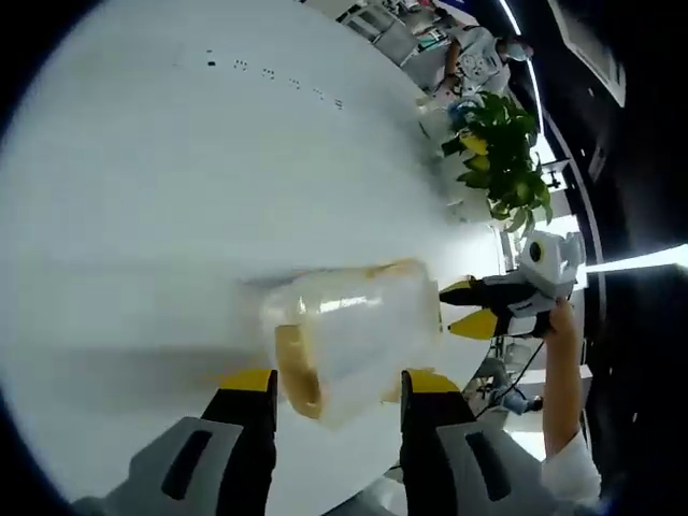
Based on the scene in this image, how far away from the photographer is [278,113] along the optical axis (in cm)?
21.3

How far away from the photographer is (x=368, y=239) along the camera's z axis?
27.7cm

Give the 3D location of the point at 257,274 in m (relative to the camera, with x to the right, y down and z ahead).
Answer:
(-0.069, 0.007, 0.178)

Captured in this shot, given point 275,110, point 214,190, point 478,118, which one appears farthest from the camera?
point 478,118

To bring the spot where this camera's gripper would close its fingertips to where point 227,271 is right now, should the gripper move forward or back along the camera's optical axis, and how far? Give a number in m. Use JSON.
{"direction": "forward", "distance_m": 0.037}

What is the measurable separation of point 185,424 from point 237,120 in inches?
9.55

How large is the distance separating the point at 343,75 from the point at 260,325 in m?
0.44

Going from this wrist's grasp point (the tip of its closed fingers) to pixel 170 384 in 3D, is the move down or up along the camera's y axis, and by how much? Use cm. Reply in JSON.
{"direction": "down", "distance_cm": 3.5}

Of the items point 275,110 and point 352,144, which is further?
point 352,144

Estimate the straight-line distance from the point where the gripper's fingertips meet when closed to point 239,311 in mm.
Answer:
88

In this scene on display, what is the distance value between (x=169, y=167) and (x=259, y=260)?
115mm

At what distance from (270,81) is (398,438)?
0.53 m

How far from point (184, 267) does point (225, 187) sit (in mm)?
75

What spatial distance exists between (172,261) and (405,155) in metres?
0.42

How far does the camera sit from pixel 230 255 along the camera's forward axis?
6.48 inches

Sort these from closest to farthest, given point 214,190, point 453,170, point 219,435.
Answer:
point 219,435, point 214,190, point 453,170

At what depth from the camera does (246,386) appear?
0.08 metres

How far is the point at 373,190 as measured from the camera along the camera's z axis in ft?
0.99

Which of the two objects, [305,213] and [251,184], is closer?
[251,184]

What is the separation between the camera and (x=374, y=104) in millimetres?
365

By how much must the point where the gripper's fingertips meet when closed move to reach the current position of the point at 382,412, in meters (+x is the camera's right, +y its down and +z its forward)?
(0.055, 0.141, 0.126)

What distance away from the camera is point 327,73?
11.35 inches

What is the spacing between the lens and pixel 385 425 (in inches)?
9.86

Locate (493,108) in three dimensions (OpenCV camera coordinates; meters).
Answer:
(0.347, -0.360, 0.335)

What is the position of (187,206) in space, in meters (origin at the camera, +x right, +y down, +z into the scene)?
(-0.120, -0.046, 0.143)

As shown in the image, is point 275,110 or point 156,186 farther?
point 275,110

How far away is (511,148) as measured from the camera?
1.115 ft
